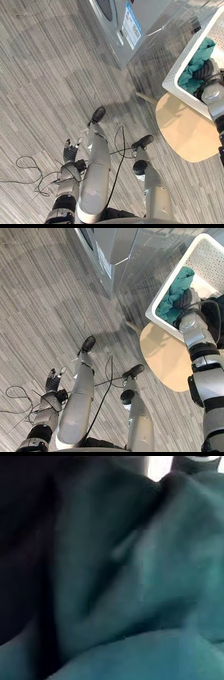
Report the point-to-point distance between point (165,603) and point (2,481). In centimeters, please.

Approximately 4.0 centimeters.

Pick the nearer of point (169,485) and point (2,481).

Point (2,481).

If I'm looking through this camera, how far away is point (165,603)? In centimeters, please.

Approximately 7.1 centimeters.

